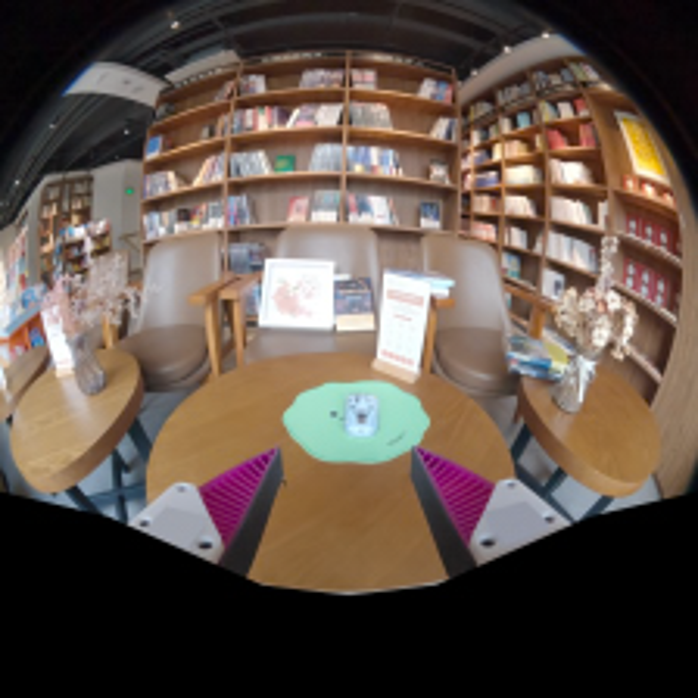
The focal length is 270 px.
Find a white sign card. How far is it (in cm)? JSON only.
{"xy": [406, 300], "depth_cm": 53.8}
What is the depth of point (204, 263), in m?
1.076
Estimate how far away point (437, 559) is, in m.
0.233
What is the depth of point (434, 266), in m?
1.167
